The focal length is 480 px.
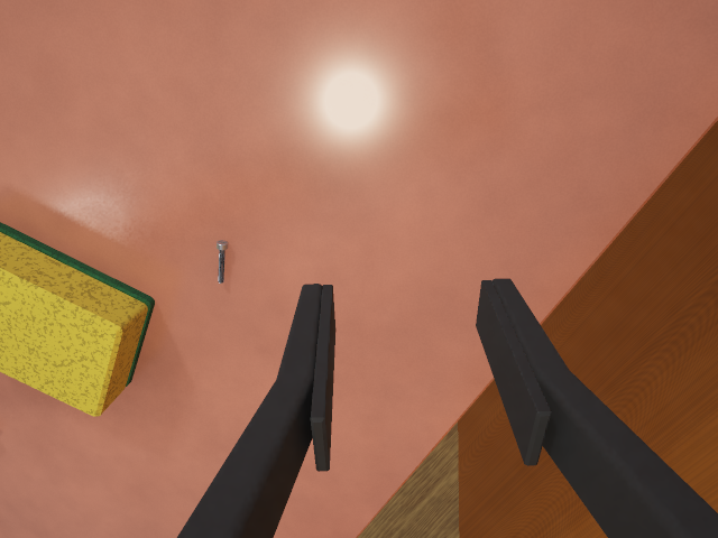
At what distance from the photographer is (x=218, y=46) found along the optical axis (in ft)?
0.650

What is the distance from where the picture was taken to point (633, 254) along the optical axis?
2.273ft

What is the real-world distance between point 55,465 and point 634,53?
42.6 centimetres

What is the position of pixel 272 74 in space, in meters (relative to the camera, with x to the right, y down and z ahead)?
(-0.036, -0.081, 0.199)

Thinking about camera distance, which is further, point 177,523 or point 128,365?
point 177,523

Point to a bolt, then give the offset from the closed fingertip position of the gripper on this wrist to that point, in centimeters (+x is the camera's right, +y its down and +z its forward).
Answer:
(221, 249), offset (-7.8, -1.8, 12.9)

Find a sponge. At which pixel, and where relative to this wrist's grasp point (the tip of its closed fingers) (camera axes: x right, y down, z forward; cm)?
(67, 324), offset (-15.6, 2.0, 13.2)

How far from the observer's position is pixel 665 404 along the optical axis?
50.4cm

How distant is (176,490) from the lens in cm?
33.5

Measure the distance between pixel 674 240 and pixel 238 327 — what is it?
1.975 ft

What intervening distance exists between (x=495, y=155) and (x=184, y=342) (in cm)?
19.5

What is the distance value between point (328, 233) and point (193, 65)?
0.092 meters

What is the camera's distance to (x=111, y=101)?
0.217 meters

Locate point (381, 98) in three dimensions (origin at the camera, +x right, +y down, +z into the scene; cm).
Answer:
(0.9, -7.0, 19.6)

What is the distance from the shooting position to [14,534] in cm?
40.0

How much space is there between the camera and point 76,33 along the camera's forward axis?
206 millimetres

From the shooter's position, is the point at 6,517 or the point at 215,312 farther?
the point at 6,517

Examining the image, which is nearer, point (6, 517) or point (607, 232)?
point (607, 232)

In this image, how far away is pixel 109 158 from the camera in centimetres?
23.0
